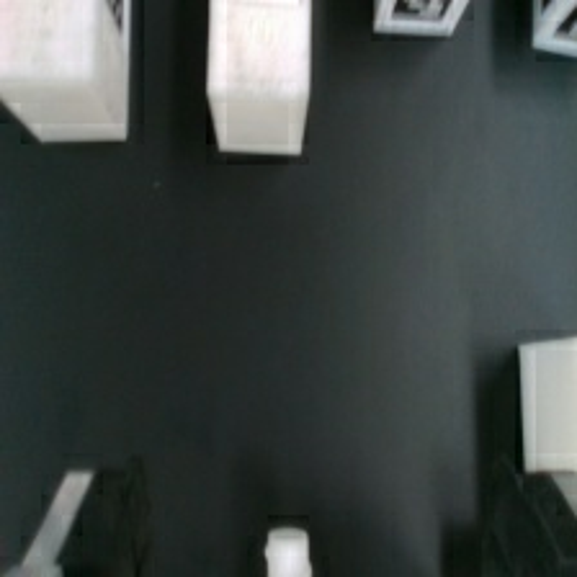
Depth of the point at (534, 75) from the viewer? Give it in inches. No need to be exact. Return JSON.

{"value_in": 6}

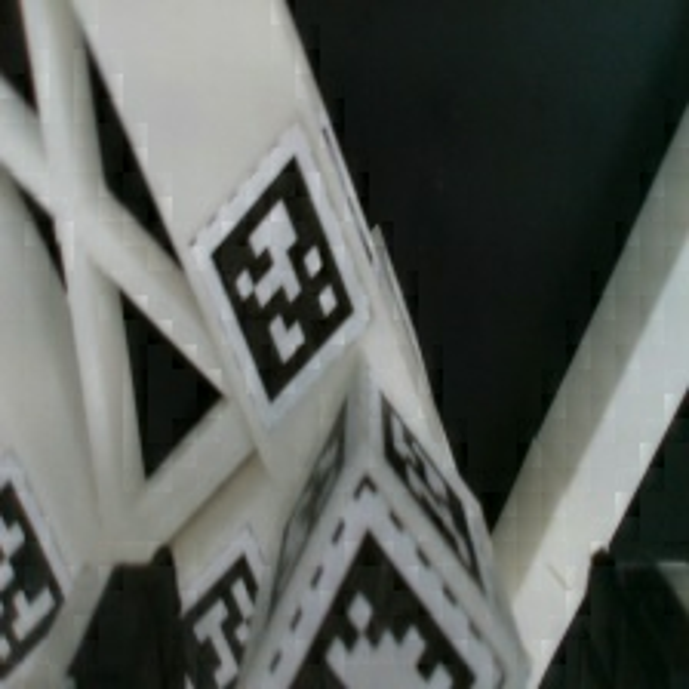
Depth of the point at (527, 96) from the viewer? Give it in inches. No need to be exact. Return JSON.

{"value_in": 7}

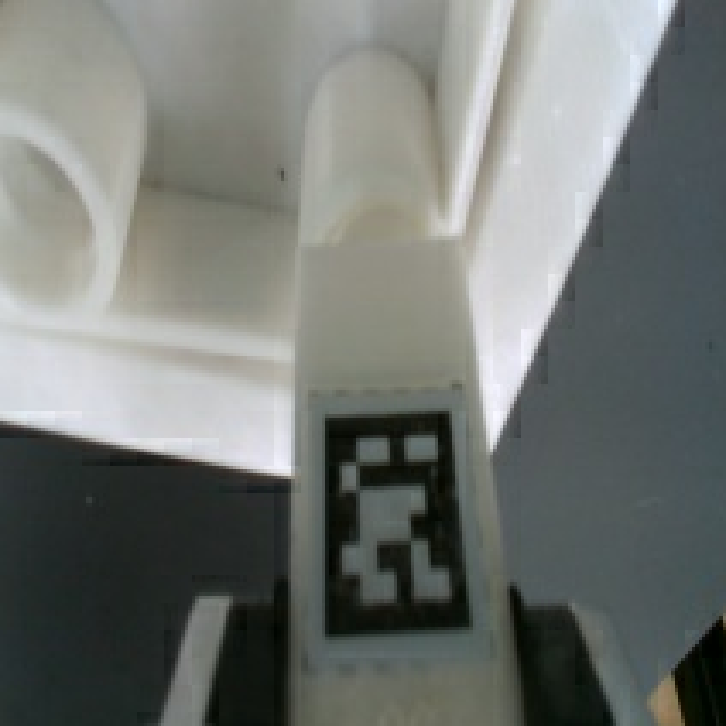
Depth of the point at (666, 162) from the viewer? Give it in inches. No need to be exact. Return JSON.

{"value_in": 5}

